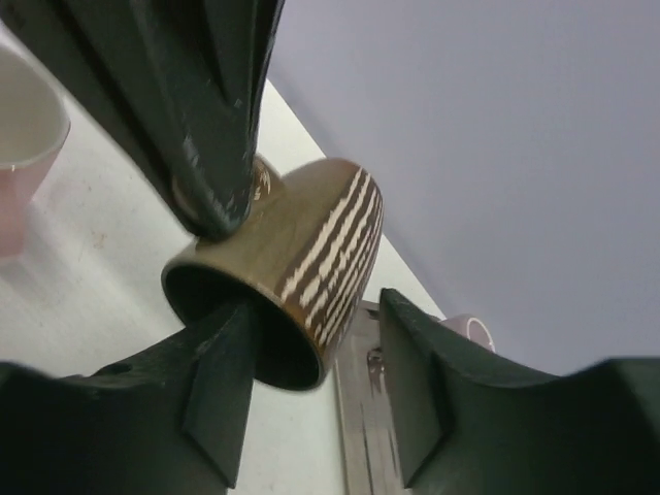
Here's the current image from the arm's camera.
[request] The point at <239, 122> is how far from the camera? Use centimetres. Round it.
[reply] 12 cm
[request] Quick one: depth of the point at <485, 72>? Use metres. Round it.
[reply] 0.48 m
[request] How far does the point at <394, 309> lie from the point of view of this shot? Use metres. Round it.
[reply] 0.12 m
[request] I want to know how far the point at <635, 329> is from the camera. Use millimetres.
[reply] 563 mm
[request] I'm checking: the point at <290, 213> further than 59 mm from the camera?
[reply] yep
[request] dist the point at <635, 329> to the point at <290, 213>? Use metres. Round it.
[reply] 0.63 m
